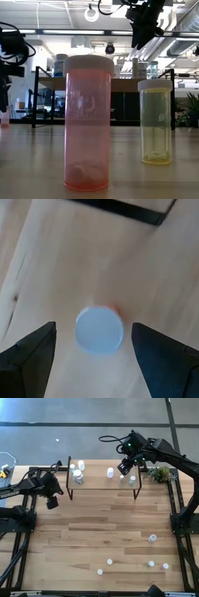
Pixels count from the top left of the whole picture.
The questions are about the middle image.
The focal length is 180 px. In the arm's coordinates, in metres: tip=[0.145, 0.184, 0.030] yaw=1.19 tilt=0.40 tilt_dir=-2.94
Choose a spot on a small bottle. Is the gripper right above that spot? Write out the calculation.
Small bottle: pixel (98, 330)
Spot straight below the gripper: (98, 331)
Error right in the image ~ 0.003 m
Error up in the image ~ 0.004 m
Image right, in the arm's axes = (cos(yaw), sin(yaw)) = (cos(1.19), sin(1.19)) = (0.372, 0.928)
Image up, in the arm's axes = (-sin(yaw), cos(yaw)) = (-0.928, 0.372)
Move = error right * image right + error up * image up = 0.003 * (0.372, 0.928) + 0.004 * (-0.928, 0.372) = (-0.003, 0.004) m
Goal = tip + move = (0.145, 0.184) + (-0.003, 0.004) = (0.142, 0.188) m
Length of the move = sqrt((-0.003)**2 + 0.004**2) = 0.005 m
Lined up (within 0.02 m)? 0.005 < 0.02, so yes
